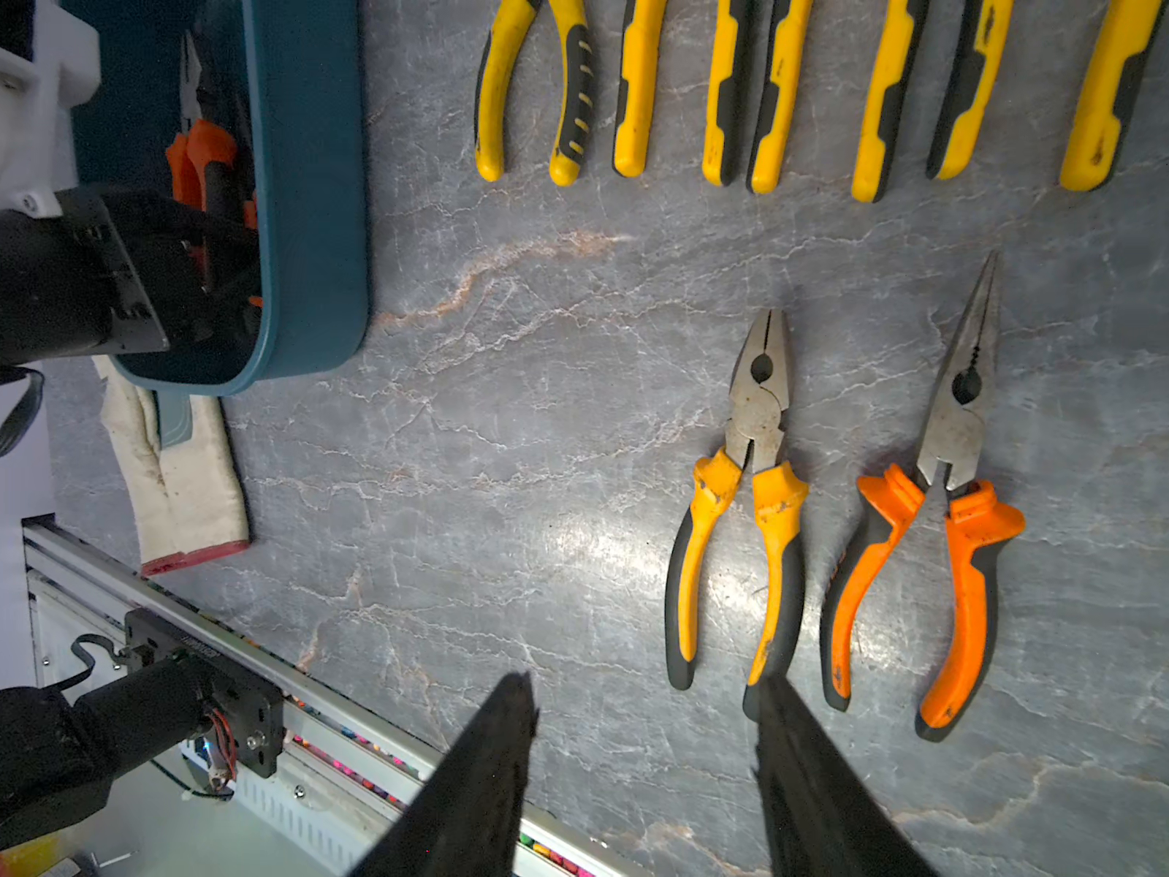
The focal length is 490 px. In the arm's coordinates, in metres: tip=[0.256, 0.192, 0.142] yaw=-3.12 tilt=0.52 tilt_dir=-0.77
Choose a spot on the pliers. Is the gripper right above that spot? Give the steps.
Pliers: pixel (753, 449)
Going straight down, the gripper lands at: (752, 519)
Error right in the image ≈ 0.002 m
Error up in the image ≈ 0.032 m
Image right, in the arm's axes = (cos(yaw), sin(yaw)) = (cos(-3.12), sin(-3.12)) = (-1.000, -0.022)
Image up, in the arm's axes = (-sin(yaw), cos(yaw)) = (0.022, -1.000)
Move = error right × image right + error up × image up = 0.002 × (-1.000, -0.022) + 0.032 × (0.022, -1.000) = (-0.001, -0.032) m
Goal = tip + move = (0.256, 0.192) + (-0.001, -0.032) = (0.255, 0.160) m
Distance to move = √((-0.001)² + (-0.032)²) = 0.032 m
Lined up (within 0.02 m)? 0.032 ≥ 0.02, so no
